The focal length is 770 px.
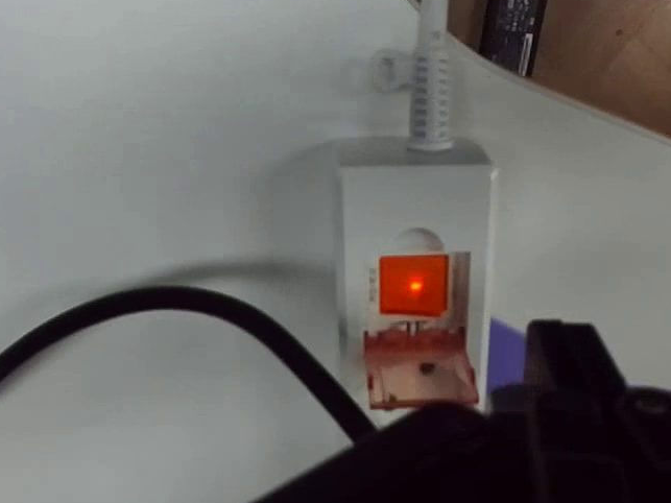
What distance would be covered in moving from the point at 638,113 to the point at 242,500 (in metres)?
0.92

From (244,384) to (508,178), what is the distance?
125 mm

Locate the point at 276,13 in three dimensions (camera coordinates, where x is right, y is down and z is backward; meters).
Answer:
(-0.017, -0.072, -0.241)

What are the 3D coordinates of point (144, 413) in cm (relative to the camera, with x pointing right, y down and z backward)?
(-7.1, 6.1, -29.6)

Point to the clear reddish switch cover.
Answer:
(422, 375)

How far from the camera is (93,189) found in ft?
0.86

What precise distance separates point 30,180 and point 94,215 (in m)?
0.02

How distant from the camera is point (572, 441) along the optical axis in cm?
11.1

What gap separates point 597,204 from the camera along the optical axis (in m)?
0.27

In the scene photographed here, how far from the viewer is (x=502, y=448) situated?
0.12 metres

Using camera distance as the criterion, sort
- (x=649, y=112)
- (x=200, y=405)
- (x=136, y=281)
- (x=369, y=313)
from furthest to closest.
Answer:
(x=649, y=112), (x=200, y=405), (x=136, y=281), (x=369, y=313)

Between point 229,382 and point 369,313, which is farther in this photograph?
point 229,382

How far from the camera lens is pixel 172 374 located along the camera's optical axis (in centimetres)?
28.9

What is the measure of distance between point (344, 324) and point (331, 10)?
0.10 m

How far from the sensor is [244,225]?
26.8cm

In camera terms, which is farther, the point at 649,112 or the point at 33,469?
the point at 649,112

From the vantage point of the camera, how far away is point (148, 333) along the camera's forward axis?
283 millimetres

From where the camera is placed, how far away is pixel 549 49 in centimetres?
101.6
